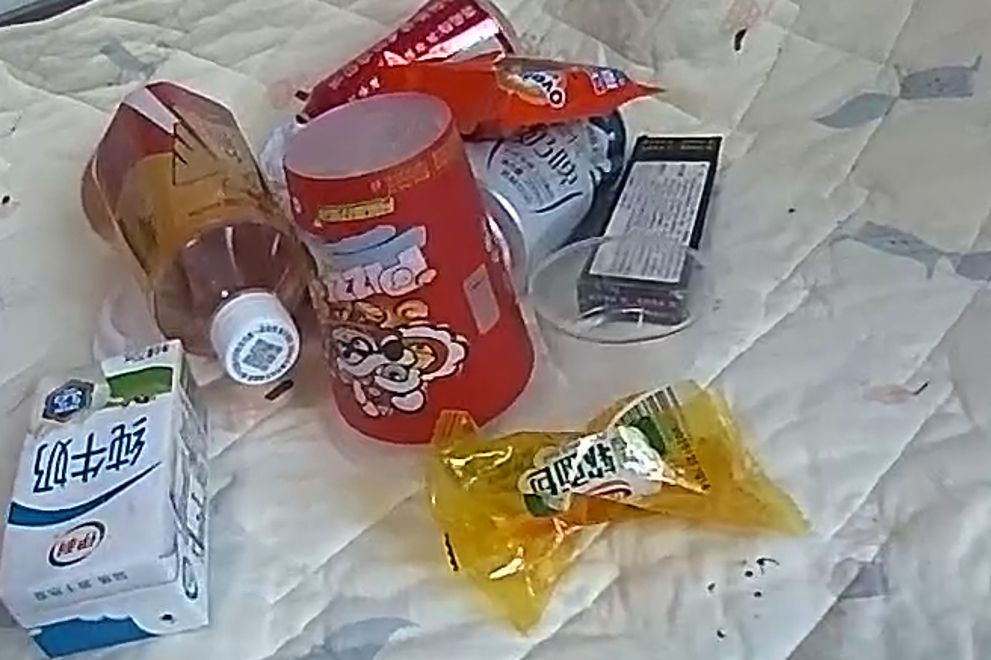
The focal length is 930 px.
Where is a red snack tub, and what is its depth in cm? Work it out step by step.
Pixel: (411, 263)
Edge pixels: (319, 285), (501, 240)
Size in the image = sqrt((501 - 319)^2 + (285 - 240)^2) = 187 px
Physical size ≈ 6.1 cm
Depth = focal length * physical size / size in the image = 930 * 6.1 / 187 = 30.3 cm
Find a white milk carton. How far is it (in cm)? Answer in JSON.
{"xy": [112, 506], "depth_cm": 27.1}
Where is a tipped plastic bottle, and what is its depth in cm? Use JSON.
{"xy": [192, 219], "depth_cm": 31.8}
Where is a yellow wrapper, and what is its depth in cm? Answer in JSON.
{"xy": [602, 490], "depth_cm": 25.3}
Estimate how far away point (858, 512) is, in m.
0.30
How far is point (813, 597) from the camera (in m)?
0.28
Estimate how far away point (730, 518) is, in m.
0.28
